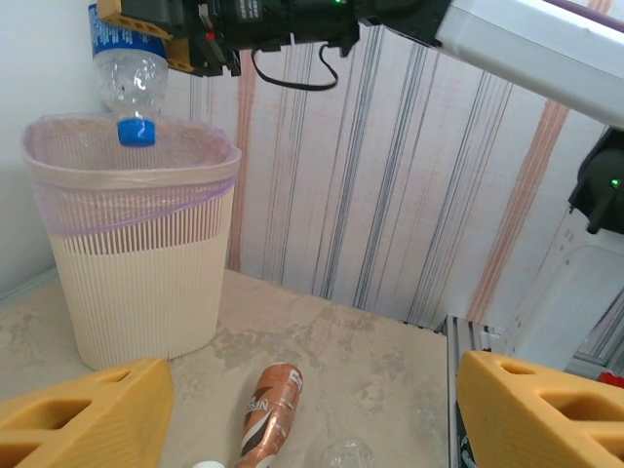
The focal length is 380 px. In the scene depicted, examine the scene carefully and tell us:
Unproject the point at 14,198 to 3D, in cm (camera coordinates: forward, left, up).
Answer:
(67.5, 52.8, 5.9)

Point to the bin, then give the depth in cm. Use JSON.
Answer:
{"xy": [136, 283], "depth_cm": 46.2}

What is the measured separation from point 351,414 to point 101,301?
0.355 meters

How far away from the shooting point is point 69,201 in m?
0.377

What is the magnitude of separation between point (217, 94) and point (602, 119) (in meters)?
0.632

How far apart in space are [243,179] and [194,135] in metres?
0.219

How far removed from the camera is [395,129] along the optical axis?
667 millimetres

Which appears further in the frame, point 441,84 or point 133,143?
point 441,84

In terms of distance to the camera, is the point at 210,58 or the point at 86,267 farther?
the point at 86,267

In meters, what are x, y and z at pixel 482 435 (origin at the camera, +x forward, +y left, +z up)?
(0.081, -0.038, -0.044)

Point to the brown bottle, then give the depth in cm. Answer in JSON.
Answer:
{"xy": [270, 409], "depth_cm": 44.3}

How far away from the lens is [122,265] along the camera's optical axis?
44.0 cm

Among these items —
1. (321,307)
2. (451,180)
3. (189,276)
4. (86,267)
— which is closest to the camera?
(86,267)

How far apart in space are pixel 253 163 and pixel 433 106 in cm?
35.8

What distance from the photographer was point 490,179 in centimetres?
64.8

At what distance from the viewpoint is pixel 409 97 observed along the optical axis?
64.2 centimetres

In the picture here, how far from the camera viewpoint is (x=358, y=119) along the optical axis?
679 millimetres

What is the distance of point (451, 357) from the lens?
65.3 cm

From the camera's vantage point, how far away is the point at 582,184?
344mm
